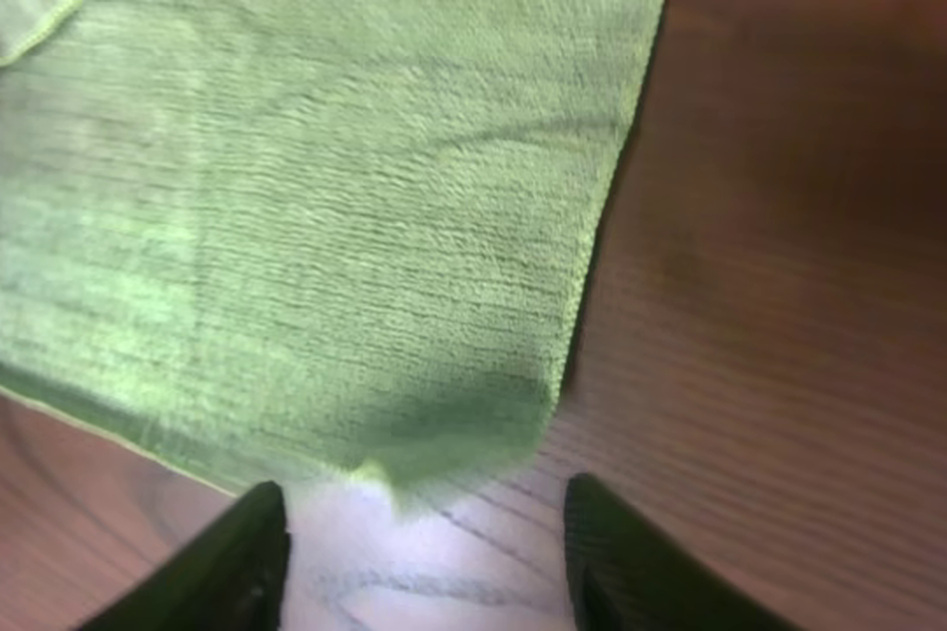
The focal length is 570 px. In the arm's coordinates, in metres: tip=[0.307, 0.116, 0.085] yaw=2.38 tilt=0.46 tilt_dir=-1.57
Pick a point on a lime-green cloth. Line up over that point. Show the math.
Lime-green cloth: pixel (265, 191)
Where the gripper would land: (512, 390)
Error right in the image ≈ -0.087 m
Error up in the image ≈ 0.066 m
Image right, in the arm's axes = (cos(yaw), sin(yaw)) = (cos(2.38), sin(2.38)) = (-0.724, 0.690)
Image up, in the arm's axes = (-sin(yaw), cos(yaw)) = (-0.690, -0.724)
Move = error right · image right + error up · image up = -0.087 · (-0.724, 0.690) + 0.066 · (-0.690, -0.724) = (0.017, -0.108) m
Goal = tip + move = (0.307, 0.116) + (0.017, -0.108) = (0.324, 0.008) m
Distance to move = √(0.017² + (-0.108)²) = 0.109 m
Lined up before moving (within 0.02 m)? 0.109 ≥ 0.02, so no
